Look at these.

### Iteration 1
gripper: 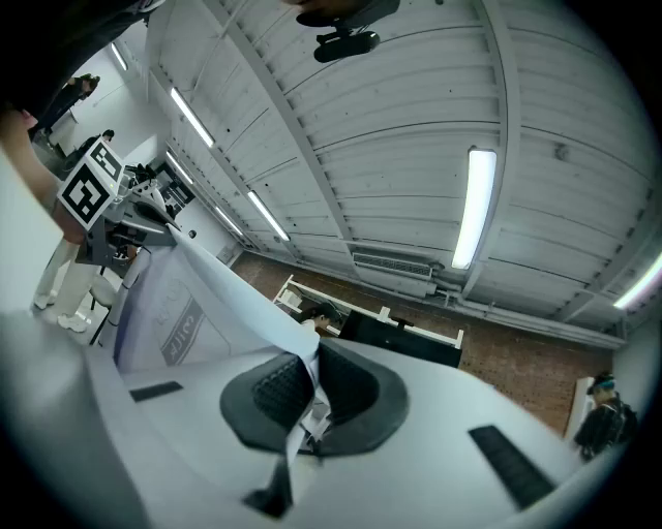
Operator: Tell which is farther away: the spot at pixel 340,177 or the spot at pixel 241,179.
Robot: The spot at pixel 241,179.
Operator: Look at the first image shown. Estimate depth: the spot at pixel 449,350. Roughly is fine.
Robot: About 1.1m.

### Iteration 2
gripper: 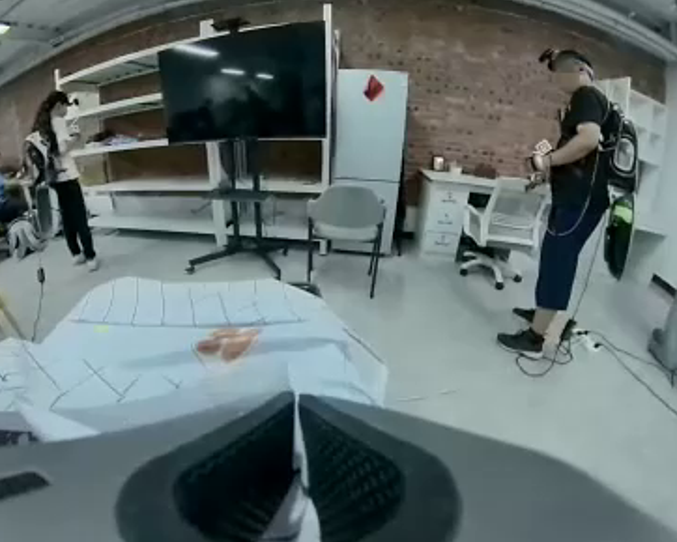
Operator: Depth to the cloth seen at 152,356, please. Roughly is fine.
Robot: About 0.5m.
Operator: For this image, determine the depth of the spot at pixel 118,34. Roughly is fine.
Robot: About 2.1m.

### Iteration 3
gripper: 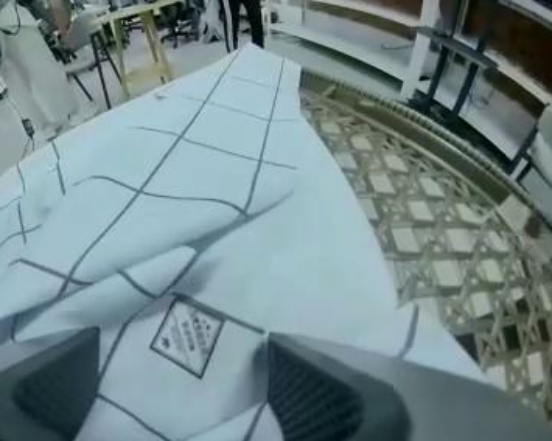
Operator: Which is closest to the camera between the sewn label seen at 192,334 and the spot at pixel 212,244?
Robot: The sewn label seen at 192,334.
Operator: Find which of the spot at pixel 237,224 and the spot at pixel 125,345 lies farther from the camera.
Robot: The spot at pixel 237,224.
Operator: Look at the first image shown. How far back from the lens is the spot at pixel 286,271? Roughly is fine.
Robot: About 4.4m.
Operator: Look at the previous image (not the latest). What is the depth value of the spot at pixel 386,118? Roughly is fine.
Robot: About 2.0m.
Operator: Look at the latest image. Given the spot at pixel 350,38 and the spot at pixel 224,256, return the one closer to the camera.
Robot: The spot at pixel 224,256.
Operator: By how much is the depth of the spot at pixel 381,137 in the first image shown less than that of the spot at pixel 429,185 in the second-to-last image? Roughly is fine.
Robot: 1.1m.
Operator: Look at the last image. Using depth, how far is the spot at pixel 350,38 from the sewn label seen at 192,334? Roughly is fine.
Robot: About 3.2m.
